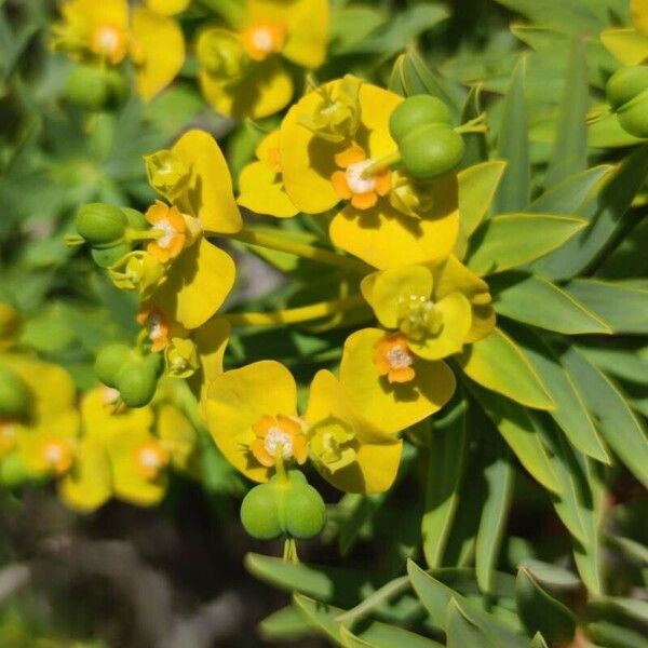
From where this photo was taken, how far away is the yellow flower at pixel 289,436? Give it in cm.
Around 10.4 centimeters
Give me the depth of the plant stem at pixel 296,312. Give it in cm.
Around 11.3 centimeters
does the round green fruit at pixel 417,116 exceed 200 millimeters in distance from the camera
Nope
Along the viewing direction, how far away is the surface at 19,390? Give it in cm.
Around 13.6 centimeters
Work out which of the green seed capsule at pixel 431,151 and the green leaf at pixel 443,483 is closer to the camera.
The green seed capsule
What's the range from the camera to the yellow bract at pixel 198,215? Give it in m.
Around 0.105 meters
